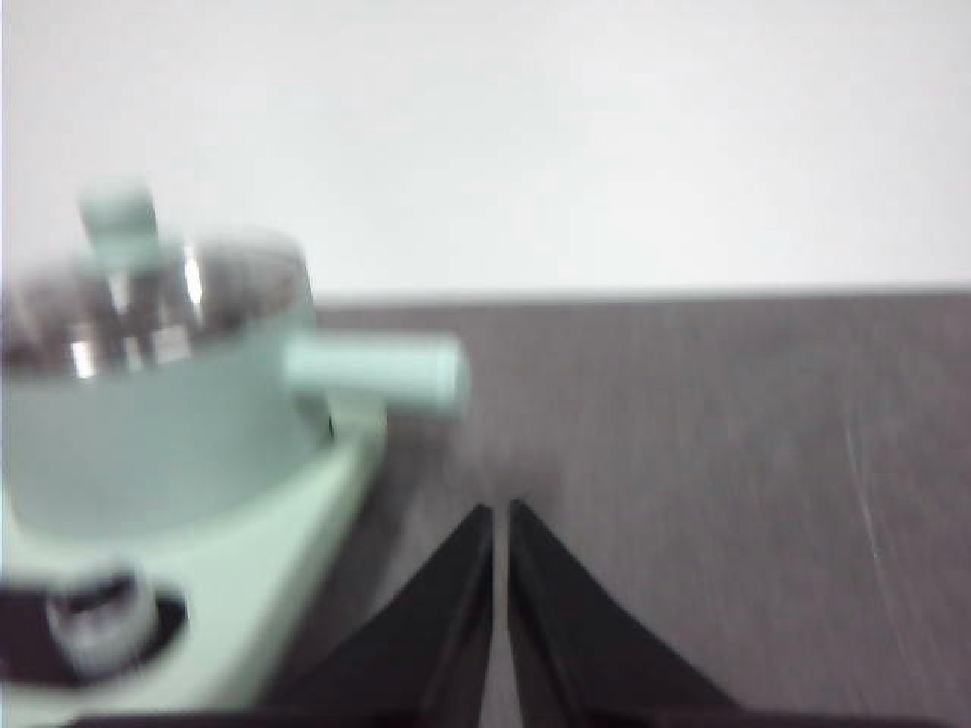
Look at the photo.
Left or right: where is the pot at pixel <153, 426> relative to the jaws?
left
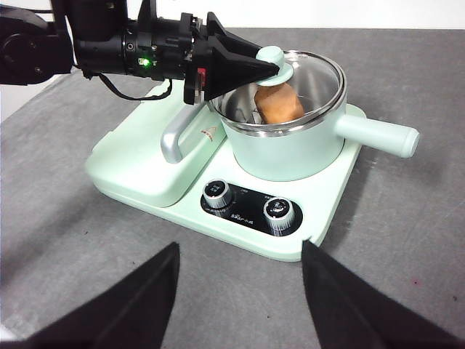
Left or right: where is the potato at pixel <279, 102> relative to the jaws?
right
